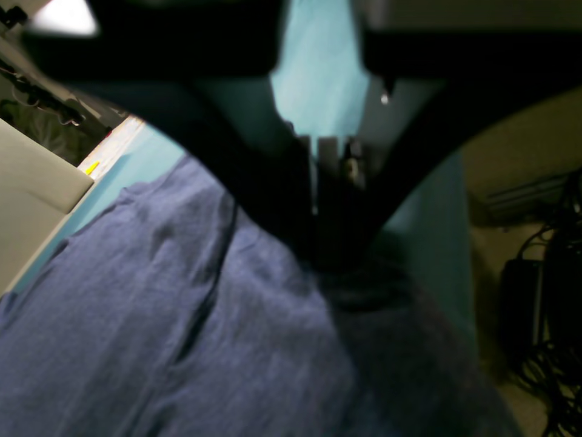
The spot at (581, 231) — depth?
63.6 cm

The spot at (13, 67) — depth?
155.5 cm

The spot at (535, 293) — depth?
63.8 cm

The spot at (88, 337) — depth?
22.0 cm

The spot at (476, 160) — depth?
96.7 cm

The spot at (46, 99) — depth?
161.4 cm

